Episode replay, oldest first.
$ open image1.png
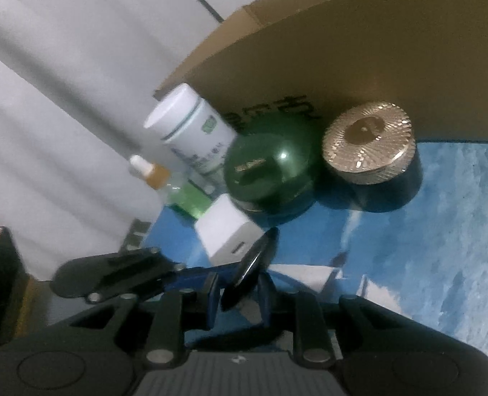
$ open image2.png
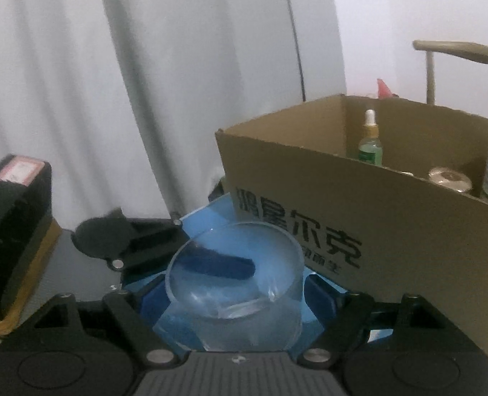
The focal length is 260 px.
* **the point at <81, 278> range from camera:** 127 millimetres
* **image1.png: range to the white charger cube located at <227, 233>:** 194 millimetres
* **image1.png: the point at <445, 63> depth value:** 101 millimetres
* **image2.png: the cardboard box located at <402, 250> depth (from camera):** 149 millimetres
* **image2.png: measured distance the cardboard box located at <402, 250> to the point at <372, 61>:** 1454 millimetres
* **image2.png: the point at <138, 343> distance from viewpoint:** 59 millimetres
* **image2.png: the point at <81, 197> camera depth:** 1002 millimetres
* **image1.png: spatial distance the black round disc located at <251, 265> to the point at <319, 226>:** 73 millimetres
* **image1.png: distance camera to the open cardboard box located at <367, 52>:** 125 millimetres
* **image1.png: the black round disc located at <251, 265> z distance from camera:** 131 millimetres
